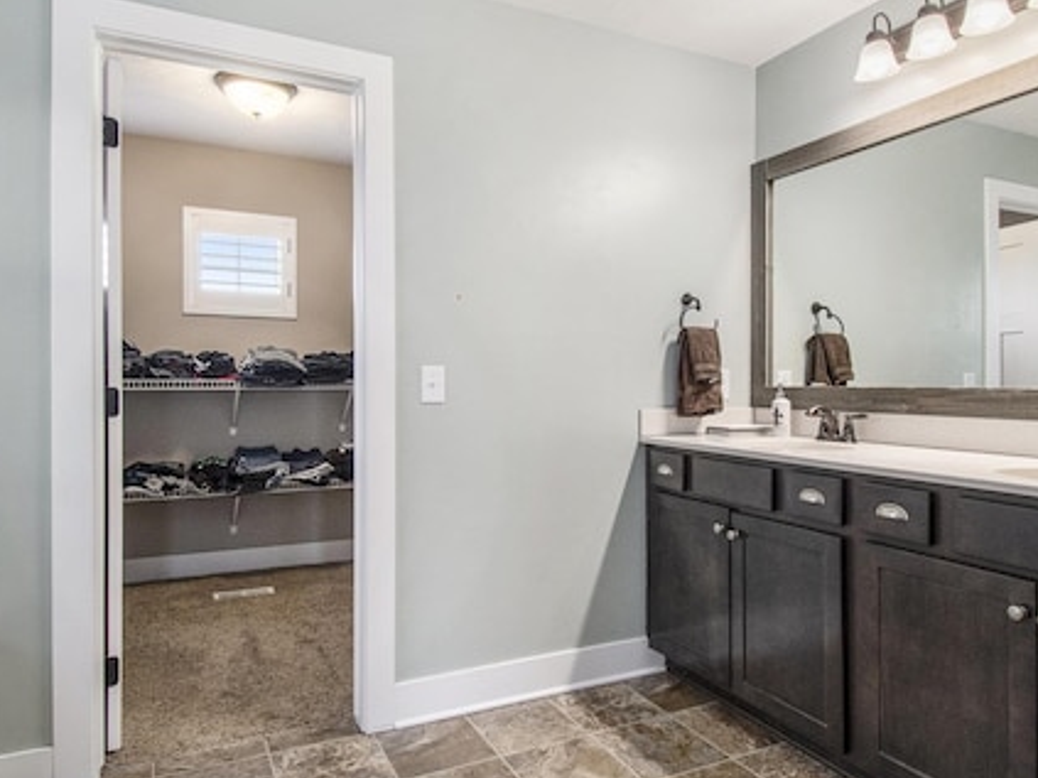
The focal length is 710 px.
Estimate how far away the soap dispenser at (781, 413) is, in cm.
276.8
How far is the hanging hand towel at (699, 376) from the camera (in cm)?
275.6
